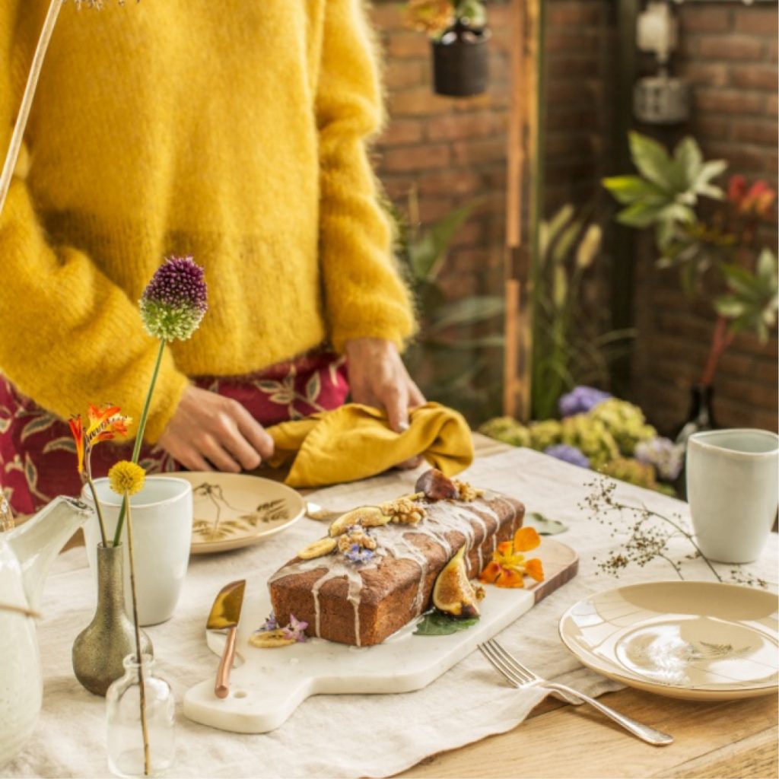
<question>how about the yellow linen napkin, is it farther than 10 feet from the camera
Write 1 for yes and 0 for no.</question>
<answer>0</answer>
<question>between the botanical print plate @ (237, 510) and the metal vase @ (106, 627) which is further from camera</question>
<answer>The botanical print plate.</answer>
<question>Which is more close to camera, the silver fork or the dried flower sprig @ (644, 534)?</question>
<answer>The silver fork.</answer>
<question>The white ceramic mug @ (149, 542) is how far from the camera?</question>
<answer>5.1 feet.</answer>
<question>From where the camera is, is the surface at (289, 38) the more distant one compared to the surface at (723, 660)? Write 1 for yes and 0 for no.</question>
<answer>1</answer>
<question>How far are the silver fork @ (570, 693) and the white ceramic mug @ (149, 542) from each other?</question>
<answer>1.3 feet.</answer>
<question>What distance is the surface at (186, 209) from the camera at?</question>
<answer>6.5 feet.</answer>
